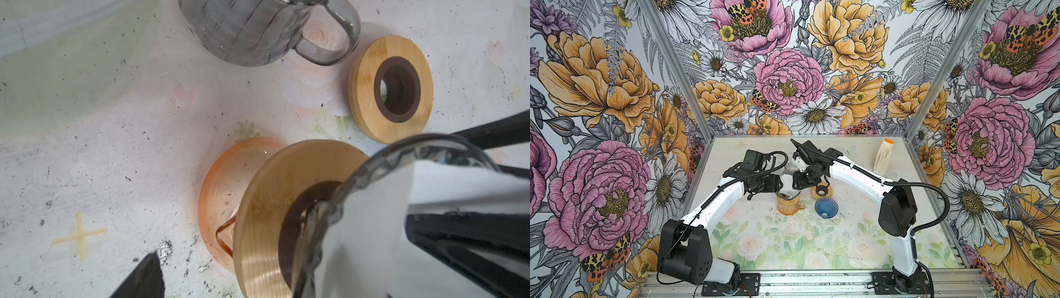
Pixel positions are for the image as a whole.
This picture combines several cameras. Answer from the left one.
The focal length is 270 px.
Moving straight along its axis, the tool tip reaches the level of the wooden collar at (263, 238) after 3.0 centimeters.
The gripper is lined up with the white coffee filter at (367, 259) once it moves 3.1 centimeters to the right and 2.5 centimeters up.
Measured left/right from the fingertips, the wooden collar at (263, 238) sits 0.7 centimeters to the right.
